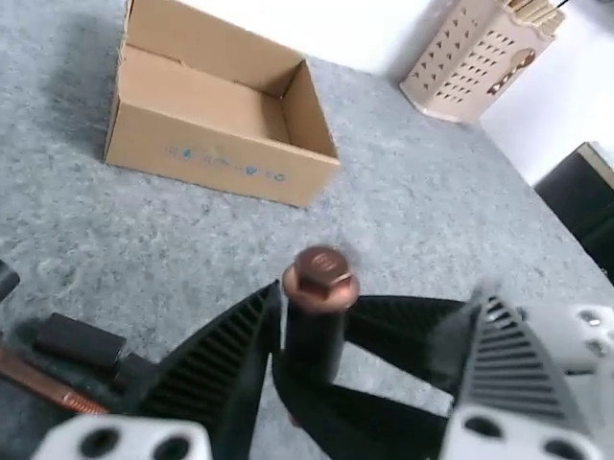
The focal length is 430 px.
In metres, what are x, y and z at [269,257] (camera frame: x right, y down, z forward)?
(-0.025, 0.019, 0.288)

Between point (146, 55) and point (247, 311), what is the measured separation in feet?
1.04

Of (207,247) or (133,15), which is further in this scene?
(133,15)

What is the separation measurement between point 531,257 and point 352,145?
0.23 meters

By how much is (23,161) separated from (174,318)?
0.407ft

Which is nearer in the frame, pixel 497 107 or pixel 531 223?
pixel 531 223

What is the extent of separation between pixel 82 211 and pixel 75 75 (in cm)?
12.6

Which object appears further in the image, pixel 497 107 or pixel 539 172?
pixel 539 172

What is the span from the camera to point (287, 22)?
1.619 ft

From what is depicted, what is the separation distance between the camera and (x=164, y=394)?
85 mm

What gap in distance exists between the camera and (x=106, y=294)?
0.717 ft

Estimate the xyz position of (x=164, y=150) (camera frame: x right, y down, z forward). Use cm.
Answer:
(-8.8, -4.8, 26.9)

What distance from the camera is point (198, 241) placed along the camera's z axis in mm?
268

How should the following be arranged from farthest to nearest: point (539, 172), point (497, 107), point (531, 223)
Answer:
point (539, 172)
point (497, 107)
point (531, 223)

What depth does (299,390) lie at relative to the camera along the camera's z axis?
0.389 feet

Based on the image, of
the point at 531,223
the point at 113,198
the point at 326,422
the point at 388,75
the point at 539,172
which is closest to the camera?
the point at 326,422

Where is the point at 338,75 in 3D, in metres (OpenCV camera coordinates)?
(0.039, -0.189, 0.531)

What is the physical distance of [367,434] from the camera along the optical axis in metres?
0.11

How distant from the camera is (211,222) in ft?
0.93

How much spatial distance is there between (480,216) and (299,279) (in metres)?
0.41

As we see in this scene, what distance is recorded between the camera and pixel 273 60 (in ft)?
1.28

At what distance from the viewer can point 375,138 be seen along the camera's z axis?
474mm

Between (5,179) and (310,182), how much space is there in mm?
185
